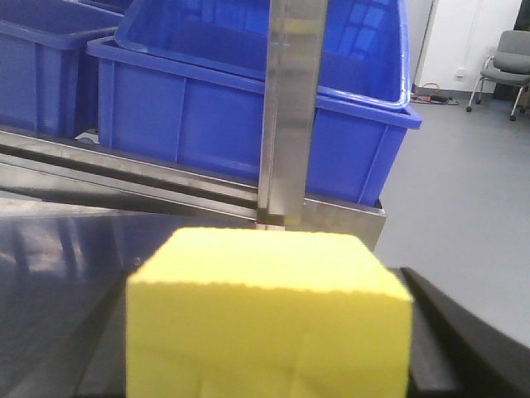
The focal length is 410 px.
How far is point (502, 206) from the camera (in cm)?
223.7
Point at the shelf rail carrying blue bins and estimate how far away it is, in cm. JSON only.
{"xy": [233, 116], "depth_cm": 58.0}
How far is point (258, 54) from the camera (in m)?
0.840
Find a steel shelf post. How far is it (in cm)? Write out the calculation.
Pixel: (289, 107)
Endpoints: (263, 112), (314, 115)
Span in pixels = sqrt((314 - 263)^2 + (115 - 112)^2) = 51 px
Actual span ≈ 6.2 cm
Distance from the camera = focal length * actual span / span in pixels = 410 * 6.2 / 51 = 49.8 cm
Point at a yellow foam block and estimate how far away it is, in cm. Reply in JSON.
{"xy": [270, 331], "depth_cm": 7.4}
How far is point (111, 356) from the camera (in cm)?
8.3
